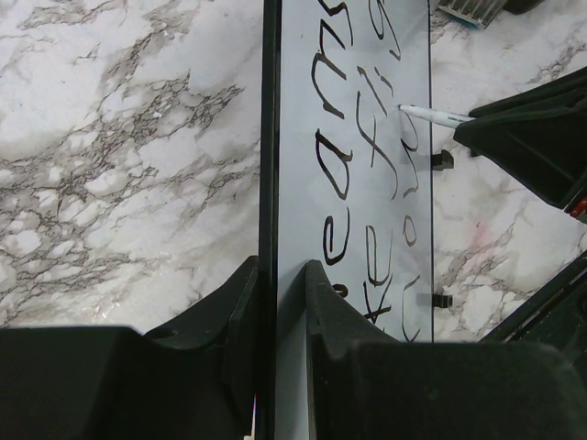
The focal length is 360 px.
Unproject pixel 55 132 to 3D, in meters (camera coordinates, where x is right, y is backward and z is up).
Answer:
(-0.233, -0.344, 0.089)

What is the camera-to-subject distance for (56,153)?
0.343 m

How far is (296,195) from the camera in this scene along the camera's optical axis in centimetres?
13.9

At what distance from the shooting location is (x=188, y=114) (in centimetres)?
36.6

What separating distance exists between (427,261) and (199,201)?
0.233m

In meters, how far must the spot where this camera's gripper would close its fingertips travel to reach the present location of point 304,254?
0.013

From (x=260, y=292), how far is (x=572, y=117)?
0.181 metres

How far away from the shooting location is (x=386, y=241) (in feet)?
0.781

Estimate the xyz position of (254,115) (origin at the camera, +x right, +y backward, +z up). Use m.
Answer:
(-0.044, -0.377, 0.114)

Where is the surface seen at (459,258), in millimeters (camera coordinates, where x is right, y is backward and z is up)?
(186, -405, -38)

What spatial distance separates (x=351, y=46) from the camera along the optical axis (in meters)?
0.192

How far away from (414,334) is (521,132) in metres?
0.175

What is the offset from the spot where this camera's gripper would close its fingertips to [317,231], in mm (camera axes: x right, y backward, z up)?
(16, -5, 16)

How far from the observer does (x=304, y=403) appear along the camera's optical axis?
5.44 inches

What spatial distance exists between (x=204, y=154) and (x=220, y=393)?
1.043 feet

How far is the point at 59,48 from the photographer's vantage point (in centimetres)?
35.0

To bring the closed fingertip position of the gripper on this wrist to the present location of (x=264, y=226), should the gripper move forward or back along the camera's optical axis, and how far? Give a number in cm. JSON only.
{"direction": "back", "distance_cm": 2.3}

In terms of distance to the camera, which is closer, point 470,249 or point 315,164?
point 315,164

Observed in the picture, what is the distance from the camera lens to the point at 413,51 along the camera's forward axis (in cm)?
31.6

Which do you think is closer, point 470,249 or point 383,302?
point 383,302

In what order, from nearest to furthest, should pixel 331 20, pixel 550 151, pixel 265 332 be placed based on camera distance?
pixel 265 332, pixel 331 20, pixel 550 151

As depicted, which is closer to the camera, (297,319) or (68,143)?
(297,319)

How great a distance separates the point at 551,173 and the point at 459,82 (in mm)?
257

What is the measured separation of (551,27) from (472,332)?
0.388 meters

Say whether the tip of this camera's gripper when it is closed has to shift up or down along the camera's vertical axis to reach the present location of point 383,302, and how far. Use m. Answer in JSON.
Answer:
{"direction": "down", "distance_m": 0.032}

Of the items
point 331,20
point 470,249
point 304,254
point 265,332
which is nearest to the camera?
point 265,332

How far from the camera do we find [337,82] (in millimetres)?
175
